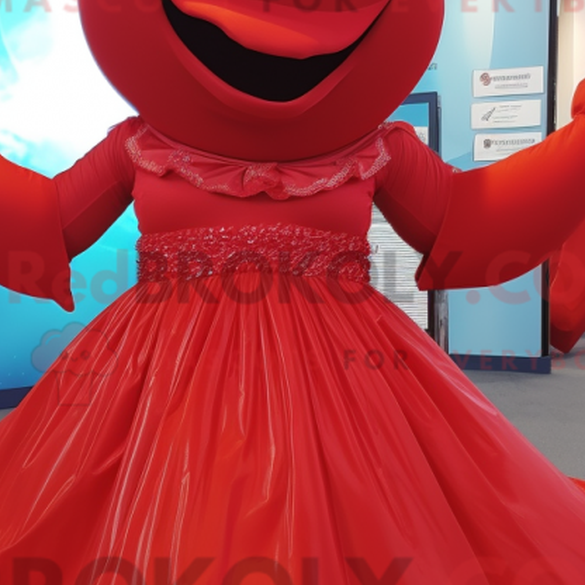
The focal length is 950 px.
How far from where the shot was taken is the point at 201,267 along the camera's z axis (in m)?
1.42

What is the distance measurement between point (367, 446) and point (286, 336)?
0.19m

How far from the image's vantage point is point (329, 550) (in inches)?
47.1

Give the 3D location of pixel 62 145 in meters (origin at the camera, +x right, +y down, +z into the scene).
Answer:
(-0.94, -0.60, 3.87)

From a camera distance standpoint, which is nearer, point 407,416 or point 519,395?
point 407,416

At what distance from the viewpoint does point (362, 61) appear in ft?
4.62

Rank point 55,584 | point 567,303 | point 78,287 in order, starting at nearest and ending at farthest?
point 55,584
point 78,287
point 567,303

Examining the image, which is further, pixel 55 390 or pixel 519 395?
pixel 519 395

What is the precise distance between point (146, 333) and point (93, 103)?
271 cm

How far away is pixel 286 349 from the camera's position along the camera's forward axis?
1.34 meters

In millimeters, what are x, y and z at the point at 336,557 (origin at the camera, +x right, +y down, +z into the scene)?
(56, 335, 1201)

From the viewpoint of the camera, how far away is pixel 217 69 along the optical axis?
1374 mm

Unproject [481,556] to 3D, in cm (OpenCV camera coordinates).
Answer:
(27, 37, 135)

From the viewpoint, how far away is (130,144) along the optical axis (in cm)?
150

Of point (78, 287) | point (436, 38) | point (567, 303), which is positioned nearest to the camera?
point (436, 38)

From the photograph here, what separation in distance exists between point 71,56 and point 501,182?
274cm

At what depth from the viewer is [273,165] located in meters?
1.44

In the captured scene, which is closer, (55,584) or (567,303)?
(55,584)

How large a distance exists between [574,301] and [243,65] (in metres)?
3.81

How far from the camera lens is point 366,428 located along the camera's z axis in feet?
4.31

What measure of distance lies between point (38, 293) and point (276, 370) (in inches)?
19.2

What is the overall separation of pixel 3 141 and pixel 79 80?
1.34 ft

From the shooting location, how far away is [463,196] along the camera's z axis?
156cm
